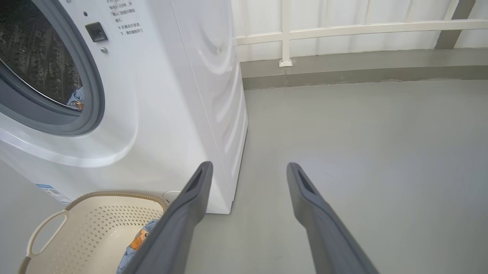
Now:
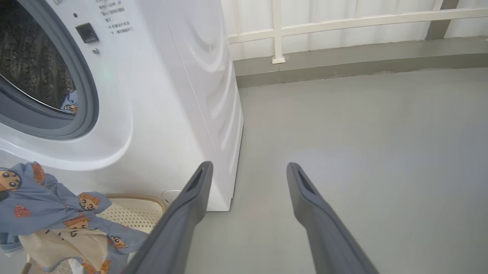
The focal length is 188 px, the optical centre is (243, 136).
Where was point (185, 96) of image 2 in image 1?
[191, 99]
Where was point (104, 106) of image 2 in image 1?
[110, 105]
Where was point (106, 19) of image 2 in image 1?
[116, 20]
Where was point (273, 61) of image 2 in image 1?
[280, 64]
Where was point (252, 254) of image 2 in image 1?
[250, 260]
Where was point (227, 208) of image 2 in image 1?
[228, 211]
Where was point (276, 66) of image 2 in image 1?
[283, 69]
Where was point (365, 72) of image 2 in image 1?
[372, 80]
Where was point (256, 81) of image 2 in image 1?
[261, 84]
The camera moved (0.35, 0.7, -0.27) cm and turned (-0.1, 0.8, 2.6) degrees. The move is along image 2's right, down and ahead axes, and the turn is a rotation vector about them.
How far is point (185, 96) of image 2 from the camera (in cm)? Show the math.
In image 1: (191, 99)
Lens distortion: small
Corrected for the turn = (191, 99) rotated by (0.1, -0.8, -2.6) degrees = (187, 101)
Disparity in y = 101 − 96 = 5 px, too small to triangulate
Depth ≈ 25.4 cm
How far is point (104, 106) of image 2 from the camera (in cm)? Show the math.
In image 1: (110, 105)
Lens distortion: small
Corrected for the turn = (110, 105) rotated by (0.1, -0.8, -2.6) degrees = (105, 111)
Disparity in y = 111 − 106 = 5 px, too small to triangulate
Depth ≈ 28.5 cm
